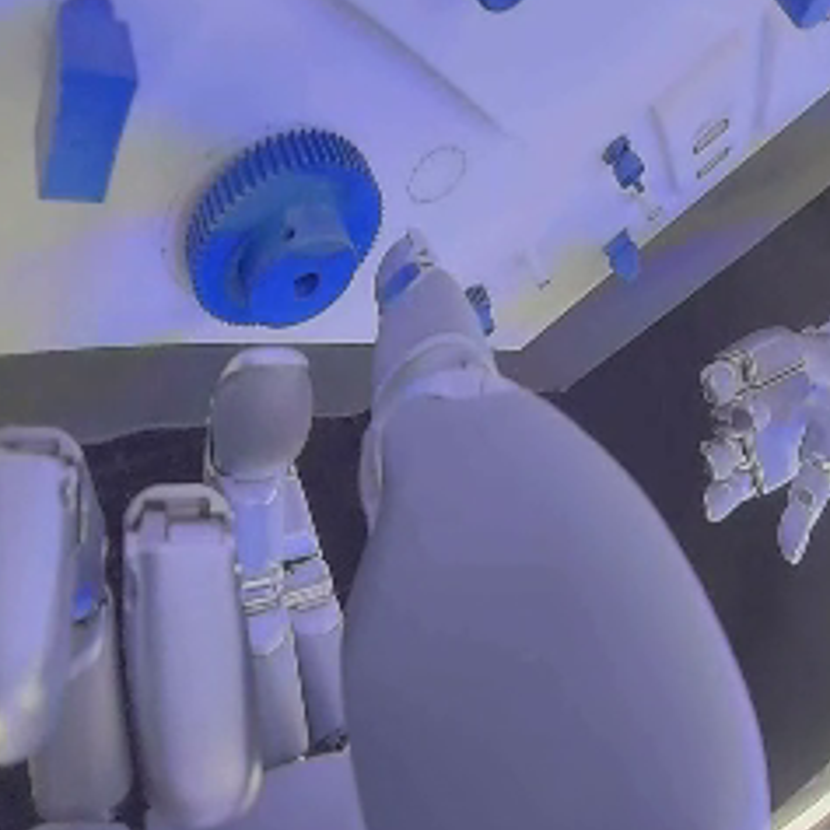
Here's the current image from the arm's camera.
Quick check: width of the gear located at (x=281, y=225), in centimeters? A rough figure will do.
6 cm
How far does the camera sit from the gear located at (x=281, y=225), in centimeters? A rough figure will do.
12 cm
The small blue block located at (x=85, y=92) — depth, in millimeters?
52 mm
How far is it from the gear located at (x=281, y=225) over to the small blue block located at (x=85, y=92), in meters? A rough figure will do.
0.07 m
